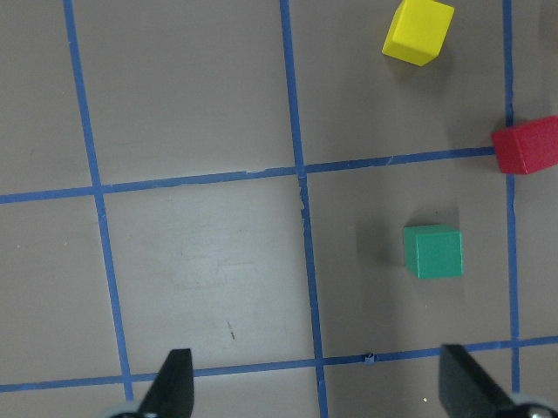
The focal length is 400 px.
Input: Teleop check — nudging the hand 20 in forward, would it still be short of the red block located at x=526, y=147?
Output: no
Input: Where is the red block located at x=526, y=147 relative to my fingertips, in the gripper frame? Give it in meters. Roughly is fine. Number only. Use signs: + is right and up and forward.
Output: 0.24, 0.09, 0.27
